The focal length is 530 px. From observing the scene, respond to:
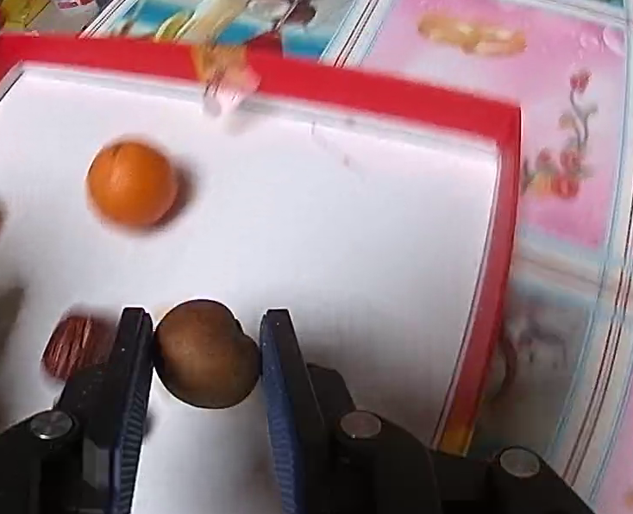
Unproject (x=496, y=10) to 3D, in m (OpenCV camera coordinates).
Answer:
(0.096, -0.118, 0.237)

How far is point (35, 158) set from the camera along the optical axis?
0.218 metres

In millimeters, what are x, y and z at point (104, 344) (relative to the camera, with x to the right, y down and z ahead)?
(-68, 30, 162)

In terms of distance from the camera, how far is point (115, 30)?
0.262 m

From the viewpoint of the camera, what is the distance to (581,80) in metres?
0.209

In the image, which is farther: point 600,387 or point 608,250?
point 608,250

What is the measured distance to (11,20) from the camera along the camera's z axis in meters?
1.678

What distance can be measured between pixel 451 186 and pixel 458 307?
0.047m

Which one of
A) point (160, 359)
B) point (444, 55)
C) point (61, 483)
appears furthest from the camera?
point (444, 55)

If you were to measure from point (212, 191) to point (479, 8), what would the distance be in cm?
16.4

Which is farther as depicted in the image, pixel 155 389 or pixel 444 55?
pixel 444 55

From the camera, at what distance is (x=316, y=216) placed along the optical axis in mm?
191

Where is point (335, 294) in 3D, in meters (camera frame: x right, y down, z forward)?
(0.006, 0.012, 0.176)

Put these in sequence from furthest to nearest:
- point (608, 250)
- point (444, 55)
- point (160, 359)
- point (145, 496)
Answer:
1. point (444, 55)
2. point (608, 250)
3. point (145, 496)
4. point (160, 359)

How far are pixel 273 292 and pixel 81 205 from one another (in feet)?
0.298

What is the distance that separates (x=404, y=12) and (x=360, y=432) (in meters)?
0.224

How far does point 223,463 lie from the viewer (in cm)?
15.1

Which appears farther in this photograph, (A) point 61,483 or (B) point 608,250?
(B) point 608,250

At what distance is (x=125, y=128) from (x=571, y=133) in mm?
193

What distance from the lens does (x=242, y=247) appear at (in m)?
0.187

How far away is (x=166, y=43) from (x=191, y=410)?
0.149 meters

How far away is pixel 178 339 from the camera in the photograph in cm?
11.2

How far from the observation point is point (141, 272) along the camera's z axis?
18.5 cm
